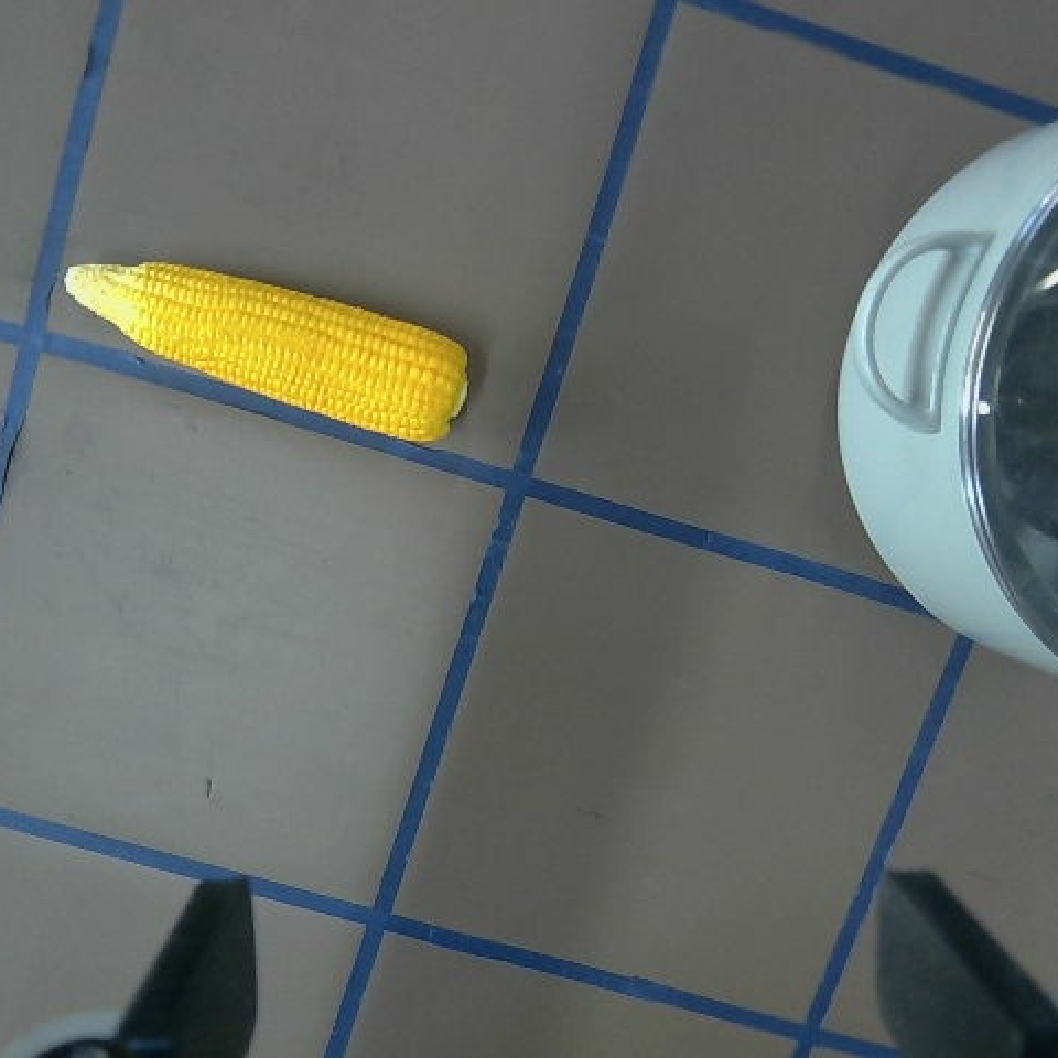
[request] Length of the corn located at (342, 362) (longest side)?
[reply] About 18.6 centimetres
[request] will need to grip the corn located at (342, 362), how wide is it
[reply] About 4.5 centimetres
